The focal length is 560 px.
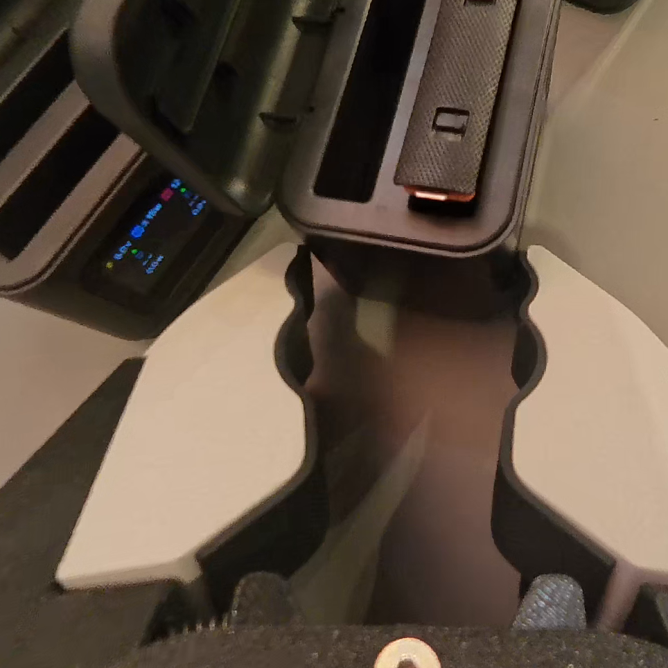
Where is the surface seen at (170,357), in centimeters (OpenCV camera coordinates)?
(-2.5, 0.3, 9.6)

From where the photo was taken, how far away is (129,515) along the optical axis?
7.3 cm

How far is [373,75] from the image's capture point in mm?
118

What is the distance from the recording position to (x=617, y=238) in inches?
5.36

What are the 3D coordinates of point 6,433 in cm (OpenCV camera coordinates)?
(-8.6, 2.5, 17.1)

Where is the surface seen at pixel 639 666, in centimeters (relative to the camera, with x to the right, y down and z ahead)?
(2.8, 3.0, 4.9)

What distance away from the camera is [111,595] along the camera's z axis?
6.6cm

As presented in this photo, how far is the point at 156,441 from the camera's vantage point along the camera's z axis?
8.2 cm

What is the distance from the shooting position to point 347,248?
10.8 centimetres

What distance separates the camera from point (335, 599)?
0.449 ft

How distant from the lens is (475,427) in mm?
136

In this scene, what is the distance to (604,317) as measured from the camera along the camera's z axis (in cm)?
9.5
